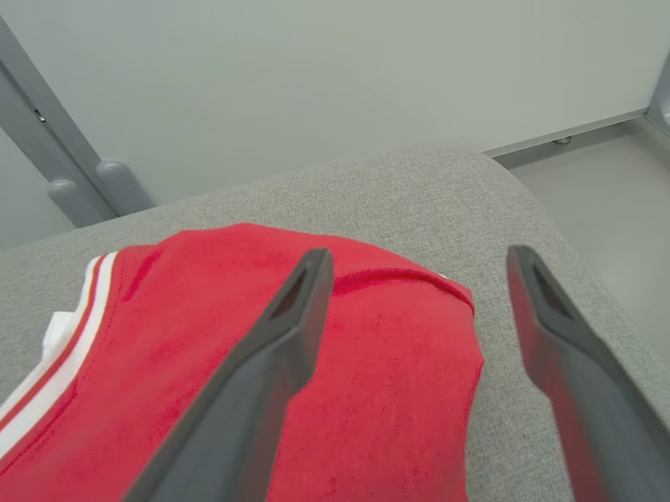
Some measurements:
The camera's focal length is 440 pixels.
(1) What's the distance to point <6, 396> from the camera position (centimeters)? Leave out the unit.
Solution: 27.0
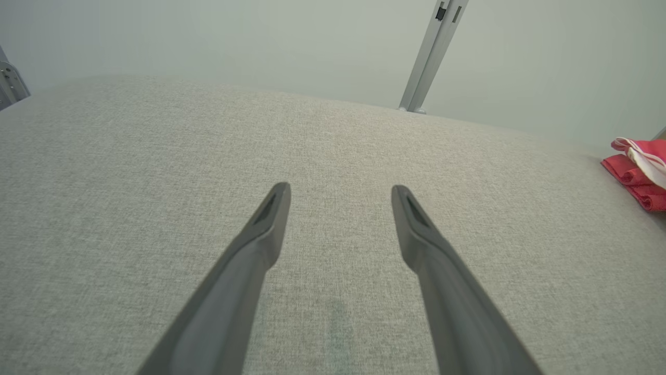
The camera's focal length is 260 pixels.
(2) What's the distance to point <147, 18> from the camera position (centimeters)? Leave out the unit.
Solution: 48.4
